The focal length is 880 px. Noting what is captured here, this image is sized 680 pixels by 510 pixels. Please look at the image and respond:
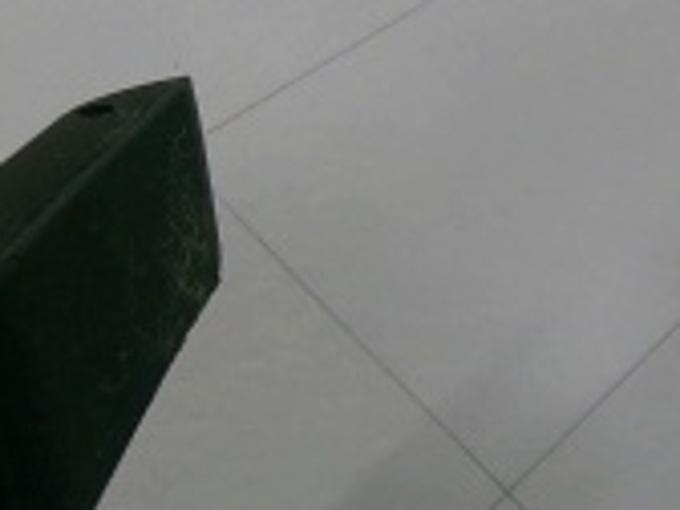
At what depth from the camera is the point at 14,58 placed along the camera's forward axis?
0.196 m

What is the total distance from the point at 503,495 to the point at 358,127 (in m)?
0.078

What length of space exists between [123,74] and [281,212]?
0.167 ft

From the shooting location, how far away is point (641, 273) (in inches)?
5.76

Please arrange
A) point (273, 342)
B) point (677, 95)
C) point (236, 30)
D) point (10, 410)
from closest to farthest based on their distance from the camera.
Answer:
point (10, 410)
point (273, 342)
point (677, 95)
point (236, 30)

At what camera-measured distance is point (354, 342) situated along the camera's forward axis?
0.482ft

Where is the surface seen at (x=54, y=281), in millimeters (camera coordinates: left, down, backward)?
(21, 2, -74)

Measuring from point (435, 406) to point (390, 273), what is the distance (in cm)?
2.6

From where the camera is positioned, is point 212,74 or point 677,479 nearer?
point 677,479

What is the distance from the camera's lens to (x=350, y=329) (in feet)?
0.486

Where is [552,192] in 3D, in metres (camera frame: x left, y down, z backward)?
(-0.039, -0.011, -0.159)

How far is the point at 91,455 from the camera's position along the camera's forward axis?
0.262ft

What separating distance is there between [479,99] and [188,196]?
0.309 ft

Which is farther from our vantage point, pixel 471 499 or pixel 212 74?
pixel 212 74

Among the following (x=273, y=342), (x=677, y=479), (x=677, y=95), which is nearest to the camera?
(x=677, y=479)

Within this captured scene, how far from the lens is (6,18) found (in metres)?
0.204

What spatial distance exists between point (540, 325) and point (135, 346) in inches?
3.02

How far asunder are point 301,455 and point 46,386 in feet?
0.225

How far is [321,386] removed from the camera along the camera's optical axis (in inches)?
5.63

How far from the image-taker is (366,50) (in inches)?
7.32

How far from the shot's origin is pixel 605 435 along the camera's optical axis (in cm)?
13.1

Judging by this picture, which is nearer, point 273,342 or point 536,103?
point 273,342

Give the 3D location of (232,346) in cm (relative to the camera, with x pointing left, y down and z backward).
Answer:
(1.6, 1.4, -14.9)
